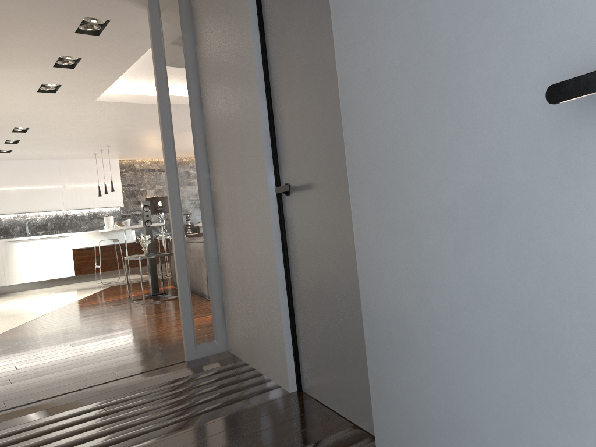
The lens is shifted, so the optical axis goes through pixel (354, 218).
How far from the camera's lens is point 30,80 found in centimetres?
519

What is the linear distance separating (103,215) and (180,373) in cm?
928

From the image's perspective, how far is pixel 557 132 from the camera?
2.60ft

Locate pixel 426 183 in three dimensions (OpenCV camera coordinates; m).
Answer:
(0.15, -0.07, 1.08)

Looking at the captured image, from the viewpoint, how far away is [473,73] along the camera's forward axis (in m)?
0.94

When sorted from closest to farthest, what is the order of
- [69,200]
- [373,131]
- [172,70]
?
1. [373,131]
2. [172,70]
3. [69,200]

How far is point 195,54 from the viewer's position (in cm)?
338

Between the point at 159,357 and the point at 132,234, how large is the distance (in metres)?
8.28

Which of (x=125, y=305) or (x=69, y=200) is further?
(x=69, y=200)

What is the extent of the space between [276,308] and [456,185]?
1.68 meters

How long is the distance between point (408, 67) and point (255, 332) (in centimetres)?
209

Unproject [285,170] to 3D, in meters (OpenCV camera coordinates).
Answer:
(-0.32, -0.22, 2.37)

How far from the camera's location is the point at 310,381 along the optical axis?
2354 mm

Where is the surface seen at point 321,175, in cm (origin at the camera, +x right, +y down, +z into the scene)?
(-13, -17, 205)

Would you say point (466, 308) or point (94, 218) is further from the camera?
point (94, 218)

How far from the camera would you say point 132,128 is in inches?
318

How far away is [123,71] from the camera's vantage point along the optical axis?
5232 millimetres

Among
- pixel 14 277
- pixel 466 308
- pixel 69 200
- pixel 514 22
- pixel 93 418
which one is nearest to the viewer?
pixel 514 22

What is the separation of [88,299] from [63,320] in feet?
6.04

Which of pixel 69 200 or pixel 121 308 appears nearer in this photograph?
pixel 121 308

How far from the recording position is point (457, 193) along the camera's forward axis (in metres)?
1.00

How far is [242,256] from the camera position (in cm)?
292

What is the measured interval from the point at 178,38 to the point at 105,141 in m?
6.42
